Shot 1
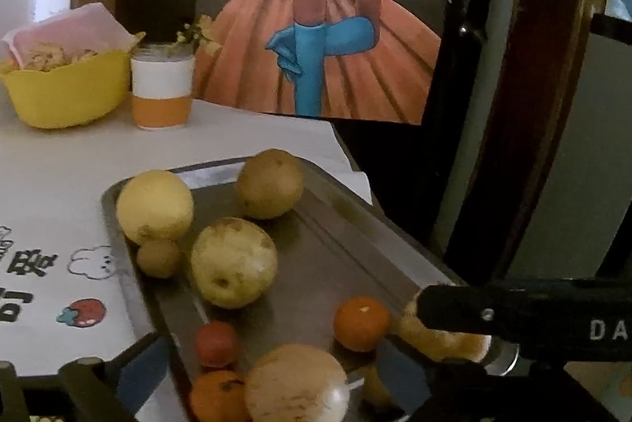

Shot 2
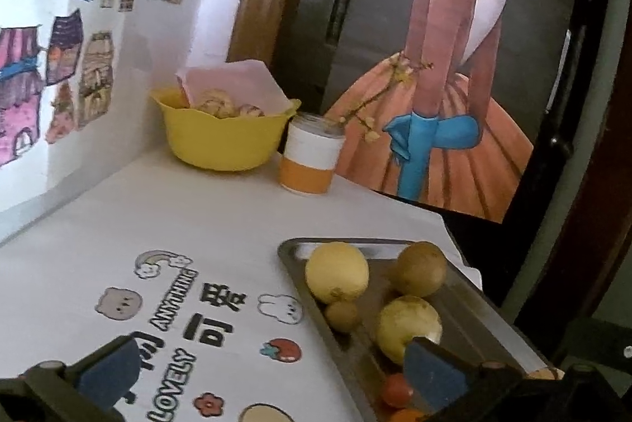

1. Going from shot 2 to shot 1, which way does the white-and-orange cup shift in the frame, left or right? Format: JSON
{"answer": "left"}
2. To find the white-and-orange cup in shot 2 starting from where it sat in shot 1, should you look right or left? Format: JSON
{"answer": "right"}
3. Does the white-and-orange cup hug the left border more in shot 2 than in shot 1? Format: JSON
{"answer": "no"}
